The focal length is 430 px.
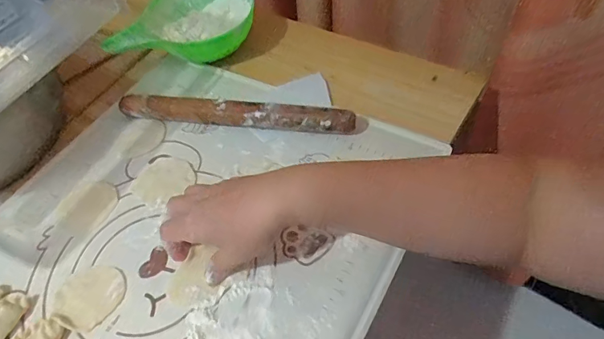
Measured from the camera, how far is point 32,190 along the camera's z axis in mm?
466

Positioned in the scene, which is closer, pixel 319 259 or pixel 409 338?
pixel 319 259

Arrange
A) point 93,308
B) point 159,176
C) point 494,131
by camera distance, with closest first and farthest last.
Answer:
1. point 93,308
2. point 159,176
3. point 494,131

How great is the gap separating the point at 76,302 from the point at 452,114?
43.3 centimetres

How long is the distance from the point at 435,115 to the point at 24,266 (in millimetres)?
460

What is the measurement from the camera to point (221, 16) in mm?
632

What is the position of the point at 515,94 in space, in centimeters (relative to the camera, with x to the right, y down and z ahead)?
(26.7, -9.4, 53.6)

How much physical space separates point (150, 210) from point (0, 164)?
19.4 cm

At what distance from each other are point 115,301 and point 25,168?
22.6 centimetres

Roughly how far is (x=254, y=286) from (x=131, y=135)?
24.6cm

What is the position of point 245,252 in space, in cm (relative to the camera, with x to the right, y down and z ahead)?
(-4.4, 6.6, 33.9)

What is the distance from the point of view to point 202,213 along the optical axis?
13.30 inches

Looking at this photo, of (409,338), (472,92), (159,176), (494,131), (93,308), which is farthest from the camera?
(409,338)

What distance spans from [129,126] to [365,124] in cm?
27.8

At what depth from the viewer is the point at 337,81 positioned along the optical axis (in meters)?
0.540

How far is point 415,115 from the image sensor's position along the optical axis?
0.497m

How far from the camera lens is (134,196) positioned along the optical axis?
456mm

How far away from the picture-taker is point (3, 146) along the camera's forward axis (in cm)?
47.8

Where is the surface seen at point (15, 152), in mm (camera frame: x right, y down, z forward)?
(-325, -19, 487)

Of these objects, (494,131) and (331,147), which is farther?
(494,131)

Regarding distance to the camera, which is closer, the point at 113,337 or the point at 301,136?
the point at 113,337

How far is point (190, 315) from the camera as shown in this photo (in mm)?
370

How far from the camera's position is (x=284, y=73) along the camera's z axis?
0.573 m
